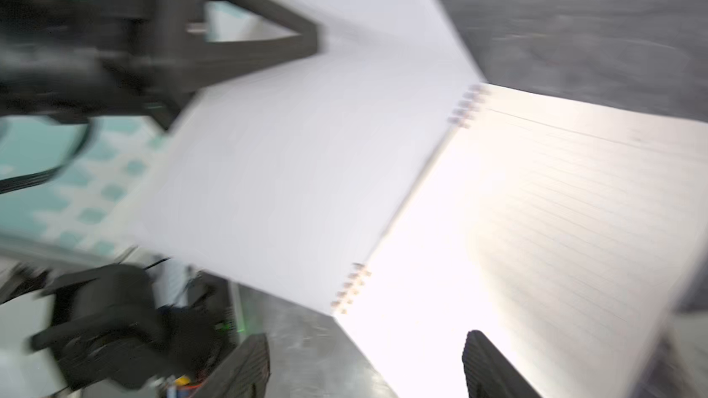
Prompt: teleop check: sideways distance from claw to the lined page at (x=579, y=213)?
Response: I'd say 15.4 centimetres right.

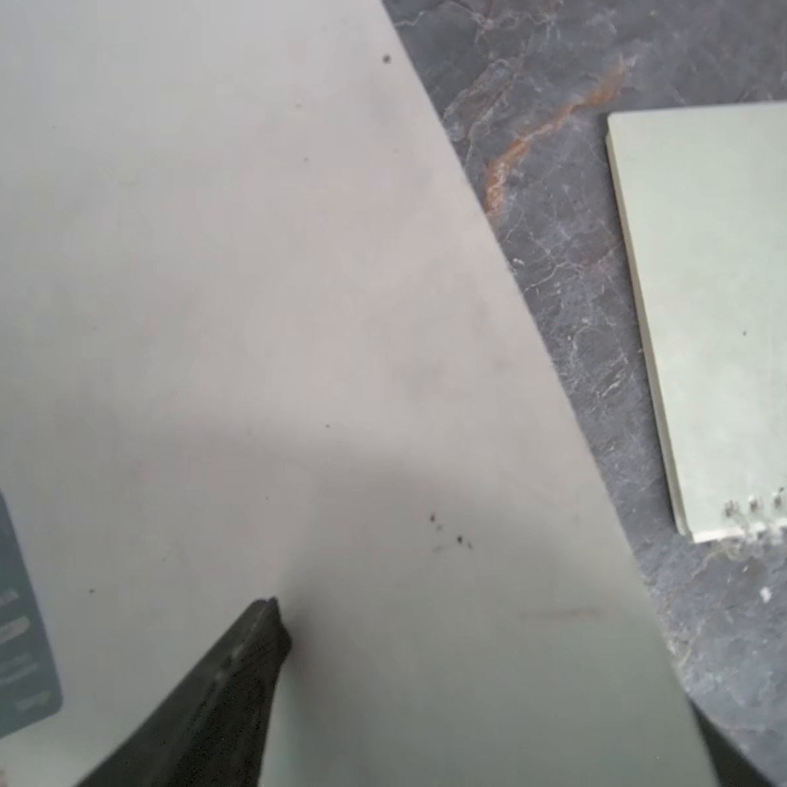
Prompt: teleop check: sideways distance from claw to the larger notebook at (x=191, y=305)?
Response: I'd say 5.8 centimetres left.

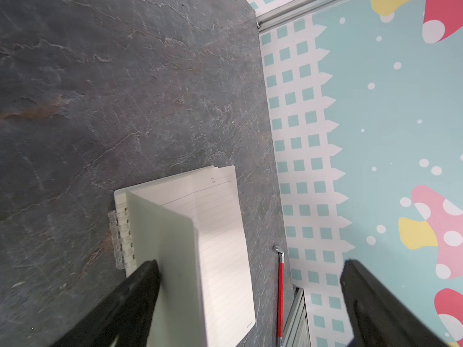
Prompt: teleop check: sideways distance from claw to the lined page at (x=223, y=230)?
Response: I'd say 3.3 centimetres left.

